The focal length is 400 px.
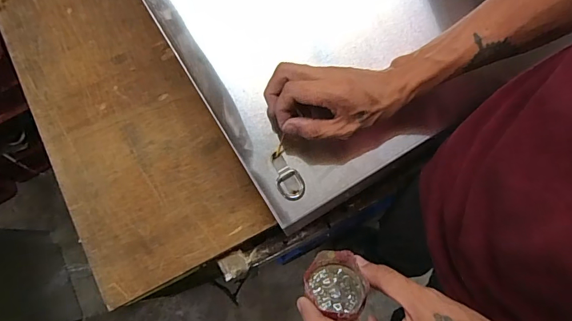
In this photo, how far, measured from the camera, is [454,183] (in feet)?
1.420

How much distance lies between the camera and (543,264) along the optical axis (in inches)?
12.43

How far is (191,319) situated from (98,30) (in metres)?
0.973

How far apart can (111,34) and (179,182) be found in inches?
11.87

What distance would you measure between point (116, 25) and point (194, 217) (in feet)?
1.226

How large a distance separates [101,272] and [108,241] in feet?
0.150

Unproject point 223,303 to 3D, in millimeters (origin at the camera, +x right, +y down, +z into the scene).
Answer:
(-212, 485, 1329)

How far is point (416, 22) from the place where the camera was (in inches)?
19.16

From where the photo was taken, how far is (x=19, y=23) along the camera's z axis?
0.716m

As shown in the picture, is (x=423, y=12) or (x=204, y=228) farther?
(x=204, y=228)

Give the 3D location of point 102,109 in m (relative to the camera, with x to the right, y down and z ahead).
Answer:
(-0.300, -0.082, 0.655)

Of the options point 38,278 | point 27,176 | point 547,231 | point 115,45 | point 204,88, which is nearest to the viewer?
point 547,231

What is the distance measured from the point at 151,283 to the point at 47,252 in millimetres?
1002

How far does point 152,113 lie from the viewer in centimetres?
64.9

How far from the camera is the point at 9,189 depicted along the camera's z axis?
1488mm

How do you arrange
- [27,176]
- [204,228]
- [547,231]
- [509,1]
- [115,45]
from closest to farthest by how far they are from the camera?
1. [547,231]
2. [509,1]
3. [204,228]
4. [115,45]
5. [27,176]

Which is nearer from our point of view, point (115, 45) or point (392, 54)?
point (392, 54)

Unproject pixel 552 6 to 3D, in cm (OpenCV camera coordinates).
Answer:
(24.0, -13.9, 36.5)

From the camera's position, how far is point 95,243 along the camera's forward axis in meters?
0.589

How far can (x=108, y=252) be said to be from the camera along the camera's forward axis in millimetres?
585

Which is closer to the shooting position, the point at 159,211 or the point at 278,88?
the point at 278,88

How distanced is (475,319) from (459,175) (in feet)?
0.567

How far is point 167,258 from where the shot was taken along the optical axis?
578 mm
